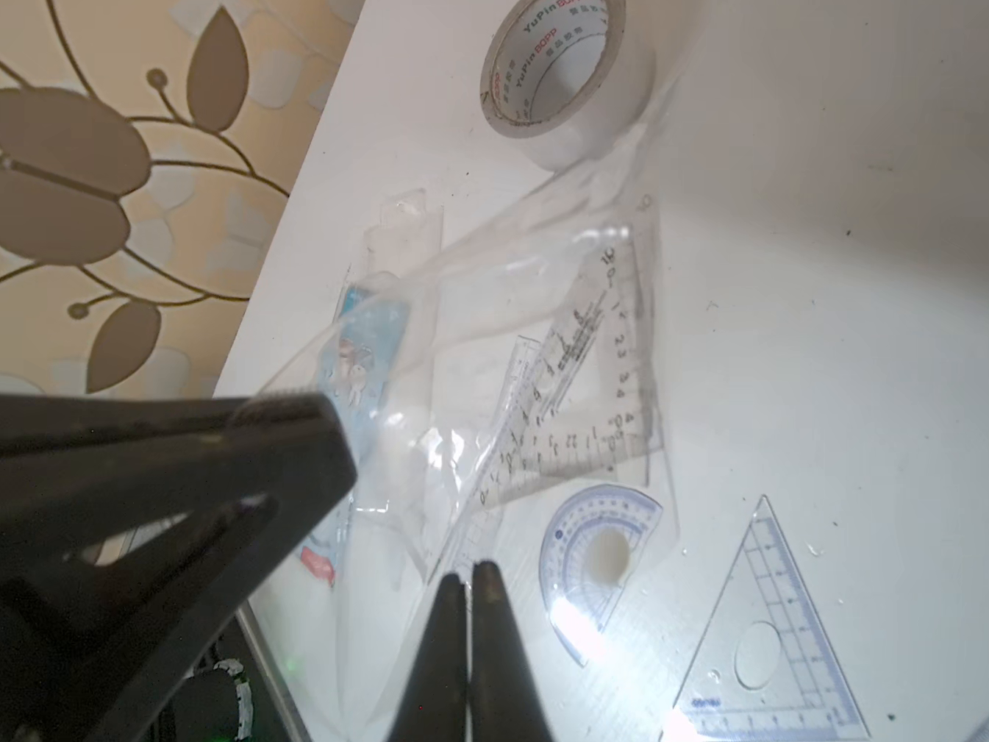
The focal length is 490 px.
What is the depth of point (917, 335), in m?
0.197
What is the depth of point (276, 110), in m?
0.571
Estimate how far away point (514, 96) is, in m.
0.329
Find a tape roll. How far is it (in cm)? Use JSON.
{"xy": [567, 73], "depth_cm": 33.5}
